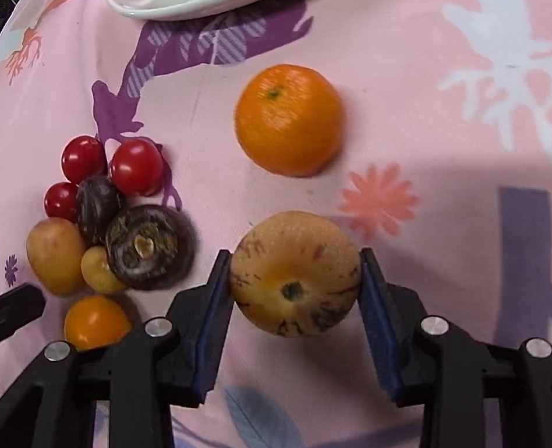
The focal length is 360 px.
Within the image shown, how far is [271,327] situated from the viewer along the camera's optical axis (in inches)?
4.35

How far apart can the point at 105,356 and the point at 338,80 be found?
0.150m

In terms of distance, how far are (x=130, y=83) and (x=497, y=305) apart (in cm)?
24.9

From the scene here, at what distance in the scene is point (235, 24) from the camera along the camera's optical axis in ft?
0.626

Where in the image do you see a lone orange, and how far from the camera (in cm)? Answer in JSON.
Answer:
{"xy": [289, 119], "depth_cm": 12.9}

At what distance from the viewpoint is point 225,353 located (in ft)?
0.511

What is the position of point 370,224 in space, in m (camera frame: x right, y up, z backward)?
(0.038, -0.001, -0.143)

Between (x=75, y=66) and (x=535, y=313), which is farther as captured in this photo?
(x=75, y=66)

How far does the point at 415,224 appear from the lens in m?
0.135

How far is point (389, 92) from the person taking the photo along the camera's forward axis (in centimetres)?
14.9

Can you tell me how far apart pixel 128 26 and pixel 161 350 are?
0.854 feet

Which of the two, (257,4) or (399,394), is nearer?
(399,394)

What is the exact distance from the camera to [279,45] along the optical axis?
0.576 ft

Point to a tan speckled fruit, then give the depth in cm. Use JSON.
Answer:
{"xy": [294, 272], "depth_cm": 10.3}

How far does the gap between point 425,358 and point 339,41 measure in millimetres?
154

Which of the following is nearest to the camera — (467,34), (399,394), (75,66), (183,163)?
(399,394)

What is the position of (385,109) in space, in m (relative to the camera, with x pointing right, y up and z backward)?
(0.049, 0.050, -0.149)

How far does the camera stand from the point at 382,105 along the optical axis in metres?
0.150

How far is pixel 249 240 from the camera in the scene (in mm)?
109
